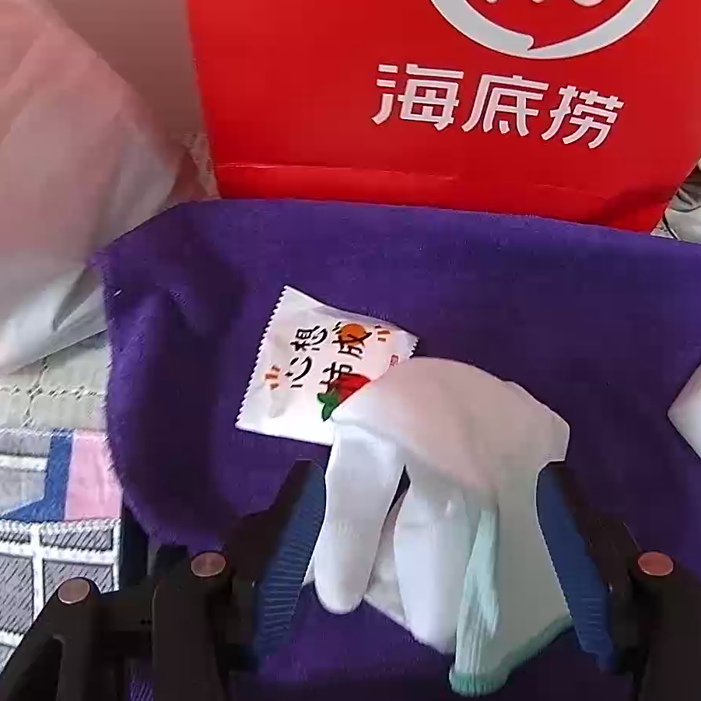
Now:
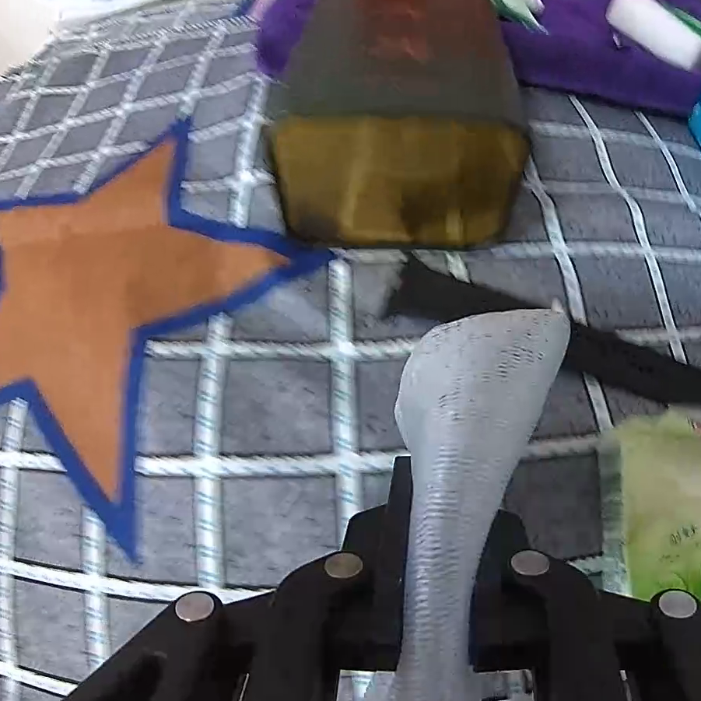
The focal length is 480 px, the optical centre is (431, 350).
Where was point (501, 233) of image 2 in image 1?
out of view
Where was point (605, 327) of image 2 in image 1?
out of view
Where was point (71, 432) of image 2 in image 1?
out of view
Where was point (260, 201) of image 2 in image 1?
out of view
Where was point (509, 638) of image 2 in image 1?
on the gripper
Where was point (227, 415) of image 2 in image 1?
out of view
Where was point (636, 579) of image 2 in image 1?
out of view
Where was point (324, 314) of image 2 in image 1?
out of view
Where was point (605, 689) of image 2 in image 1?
on the gripper
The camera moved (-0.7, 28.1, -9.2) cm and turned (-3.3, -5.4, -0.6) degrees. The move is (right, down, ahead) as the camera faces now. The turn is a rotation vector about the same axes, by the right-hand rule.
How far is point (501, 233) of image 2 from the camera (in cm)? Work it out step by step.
In image 1: out of view, so can't triangulate
Depth by eye: about 17.5 cm
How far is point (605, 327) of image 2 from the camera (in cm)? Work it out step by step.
In image 1: out of view, so can't triangulate
Depth by eye: about 17.0 cm
